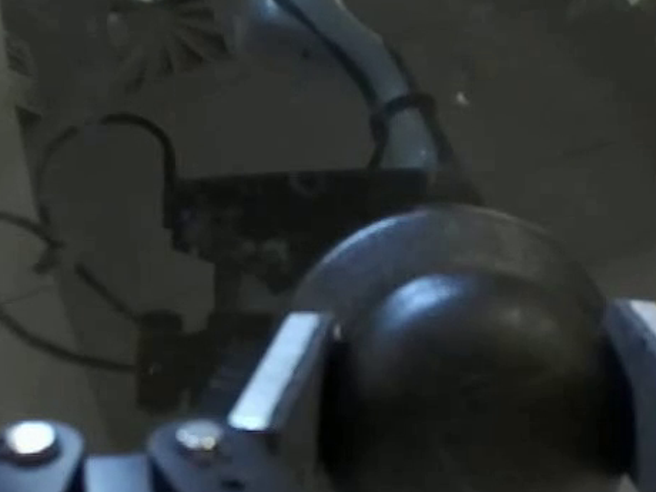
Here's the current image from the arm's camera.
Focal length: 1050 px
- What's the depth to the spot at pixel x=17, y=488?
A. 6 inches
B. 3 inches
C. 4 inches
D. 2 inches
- C
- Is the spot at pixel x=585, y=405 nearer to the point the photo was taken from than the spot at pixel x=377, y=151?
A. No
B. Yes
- B
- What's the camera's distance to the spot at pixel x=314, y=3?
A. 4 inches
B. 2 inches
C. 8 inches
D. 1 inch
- C
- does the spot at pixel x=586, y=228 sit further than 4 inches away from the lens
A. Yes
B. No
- A
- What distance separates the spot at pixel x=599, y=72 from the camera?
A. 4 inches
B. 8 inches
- B
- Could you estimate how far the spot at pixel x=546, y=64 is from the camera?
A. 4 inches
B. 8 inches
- B
